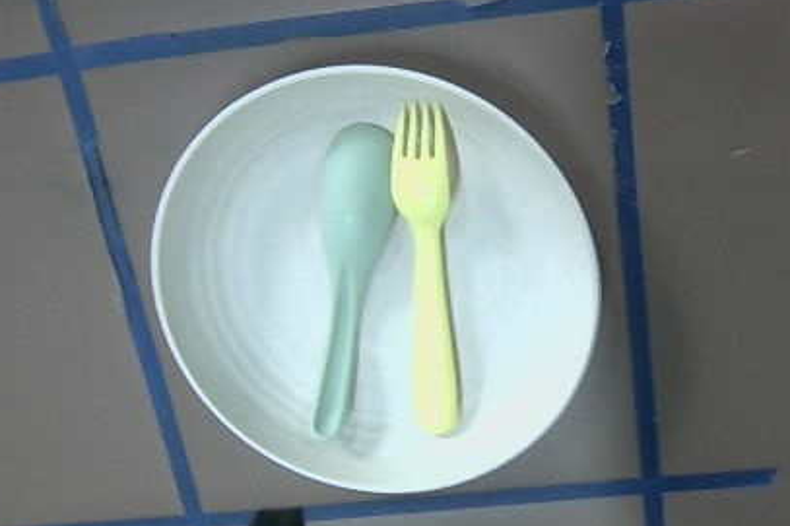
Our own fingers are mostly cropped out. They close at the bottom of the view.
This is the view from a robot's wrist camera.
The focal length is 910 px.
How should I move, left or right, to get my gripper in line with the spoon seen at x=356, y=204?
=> Confirmed: left.
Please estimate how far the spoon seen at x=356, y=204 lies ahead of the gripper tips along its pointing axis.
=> Roughly 0.246 m.
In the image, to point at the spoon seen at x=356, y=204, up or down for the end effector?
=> Camera frame says up.
